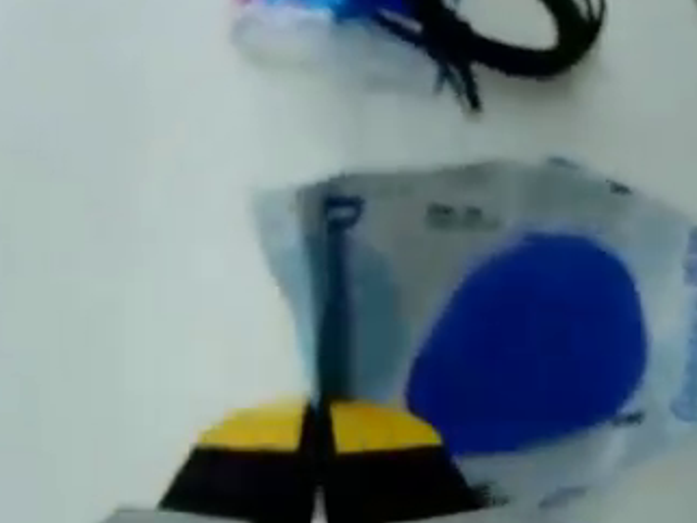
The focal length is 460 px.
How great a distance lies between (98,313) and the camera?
0.180m

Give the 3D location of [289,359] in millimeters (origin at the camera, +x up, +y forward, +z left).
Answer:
(-40, 183, 23)

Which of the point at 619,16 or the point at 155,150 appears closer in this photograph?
the point at 155,150

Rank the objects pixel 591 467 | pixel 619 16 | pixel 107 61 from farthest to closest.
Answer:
pixel 619 16
pixel 107 61
pixel 591 467

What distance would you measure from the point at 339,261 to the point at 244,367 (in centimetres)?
8.6

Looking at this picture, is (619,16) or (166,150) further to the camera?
(619,16)

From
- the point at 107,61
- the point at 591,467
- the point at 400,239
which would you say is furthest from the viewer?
the point at 107,61

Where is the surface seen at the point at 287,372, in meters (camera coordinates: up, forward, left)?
(-0.045, 0.182, 0.024)

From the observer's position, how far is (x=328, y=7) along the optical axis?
0.165m

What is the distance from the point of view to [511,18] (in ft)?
0.695

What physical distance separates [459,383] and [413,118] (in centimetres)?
11.7

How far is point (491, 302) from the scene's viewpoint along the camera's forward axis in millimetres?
158

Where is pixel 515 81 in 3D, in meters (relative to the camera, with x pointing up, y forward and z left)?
(0.087, 0.206, -0.085)

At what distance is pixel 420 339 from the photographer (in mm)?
145

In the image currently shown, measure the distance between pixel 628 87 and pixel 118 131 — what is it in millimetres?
271

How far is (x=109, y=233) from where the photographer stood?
185mm

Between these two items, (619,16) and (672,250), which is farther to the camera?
(619,16)

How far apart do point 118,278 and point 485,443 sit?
0.164m

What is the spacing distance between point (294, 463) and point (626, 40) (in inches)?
10.91

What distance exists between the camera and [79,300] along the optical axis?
0.180m

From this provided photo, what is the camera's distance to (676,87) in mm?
213

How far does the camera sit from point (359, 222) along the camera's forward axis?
12.5 cm
